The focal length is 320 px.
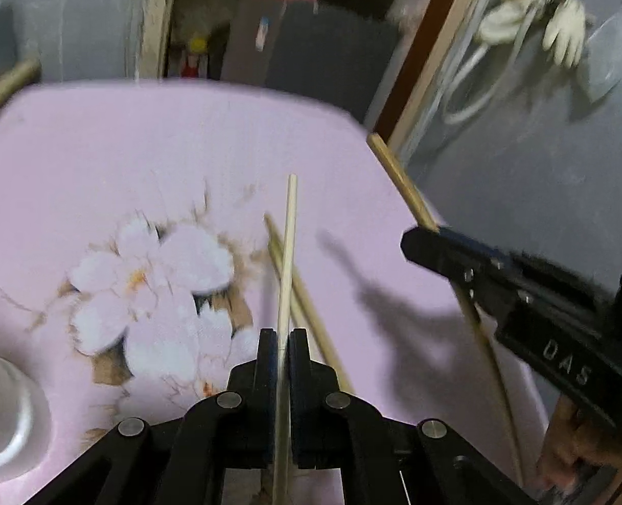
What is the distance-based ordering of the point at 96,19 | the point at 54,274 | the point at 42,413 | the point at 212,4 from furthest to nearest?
the point at 212,4
the point at 96,19
the point at 54,274
the point at 42,413

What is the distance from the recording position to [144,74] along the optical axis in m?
0.484

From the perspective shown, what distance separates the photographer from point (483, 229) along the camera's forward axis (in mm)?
798

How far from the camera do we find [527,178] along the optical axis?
2.145 ft

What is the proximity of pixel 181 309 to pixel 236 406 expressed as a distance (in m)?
0.097

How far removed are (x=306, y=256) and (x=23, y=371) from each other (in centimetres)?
18.8

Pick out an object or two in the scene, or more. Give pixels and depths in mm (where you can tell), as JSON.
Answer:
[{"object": "cloth", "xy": [342, 302], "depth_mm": 196}, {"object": "pale chopstick", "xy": [289, 241]}, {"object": "darker chopstick", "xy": [400, 180]}]

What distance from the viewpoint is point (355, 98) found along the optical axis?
113.6 centimetres

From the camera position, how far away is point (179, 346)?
0.140 meters

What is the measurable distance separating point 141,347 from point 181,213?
99 millimetres

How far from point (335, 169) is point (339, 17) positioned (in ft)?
2.928

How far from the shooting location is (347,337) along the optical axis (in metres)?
0.180

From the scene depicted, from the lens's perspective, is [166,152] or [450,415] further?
[166,152]

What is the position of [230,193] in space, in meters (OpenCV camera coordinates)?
(-0.060, -0.045, 0.228)

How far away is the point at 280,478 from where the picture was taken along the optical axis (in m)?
0.096

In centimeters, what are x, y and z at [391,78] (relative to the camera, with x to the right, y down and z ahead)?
(32.7, -67.3, 106.4)

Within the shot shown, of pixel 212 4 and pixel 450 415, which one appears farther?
pixel 212 4

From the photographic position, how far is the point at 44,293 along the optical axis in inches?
5.04
